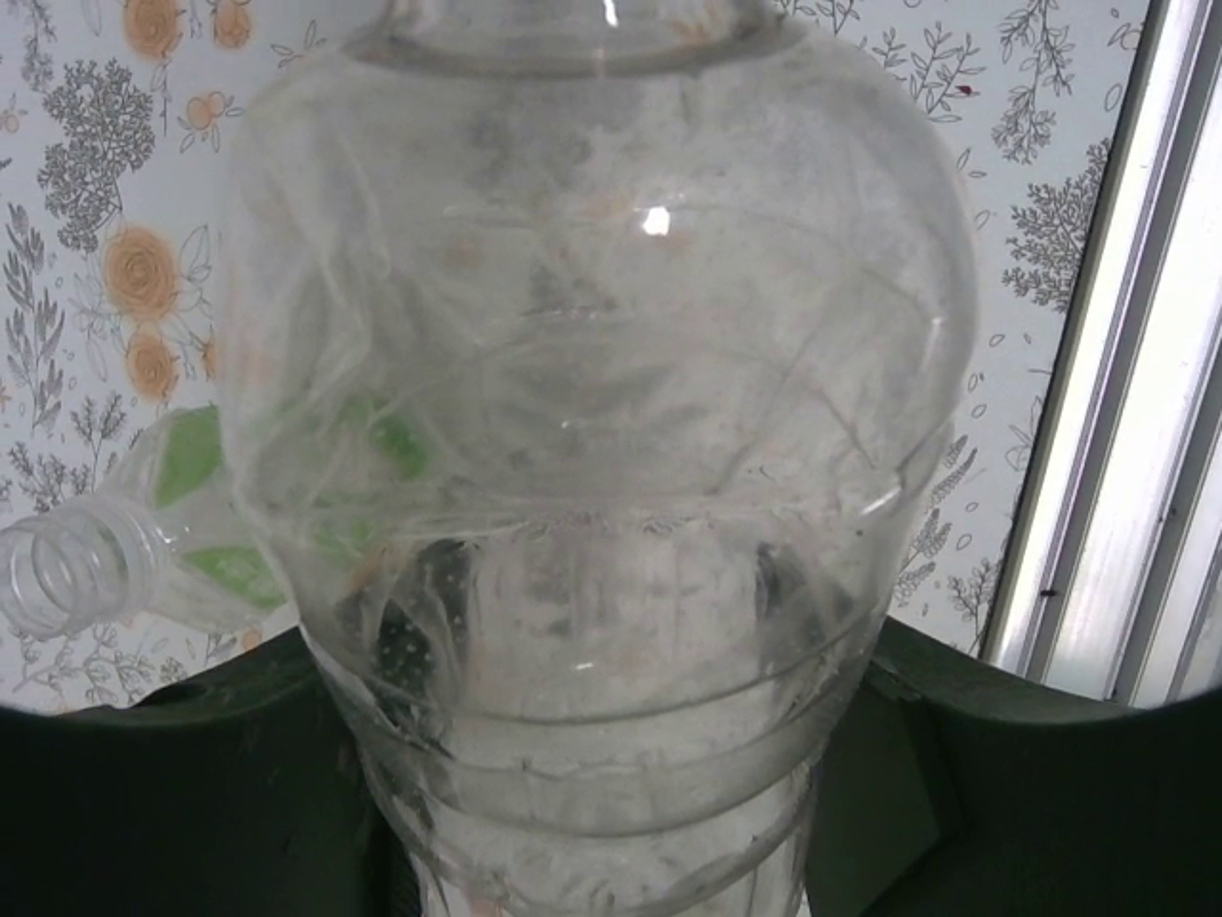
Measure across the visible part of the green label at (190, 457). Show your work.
Real size ≈ 1.7 cm
Opposite edges: (162, 451), (220, 464)
Size in the image = sqrt((220 - 162)^2 + (464 - 451)^2) = 59 px
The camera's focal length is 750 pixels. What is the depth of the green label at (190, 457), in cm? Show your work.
Distance = focal length * real size / size in the image = 750 * 1.7 / 59 = 21.6 cm
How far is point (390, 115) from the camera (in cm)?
29.7
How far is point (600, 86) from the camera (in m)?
0.295
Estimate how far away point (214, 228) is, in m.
0.323
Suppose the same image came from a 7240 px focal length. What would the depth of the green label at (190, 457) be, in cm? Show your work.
Distance = focal length * real size / size in the image = 7240 * 1.7 / 59 = 208.6 cm
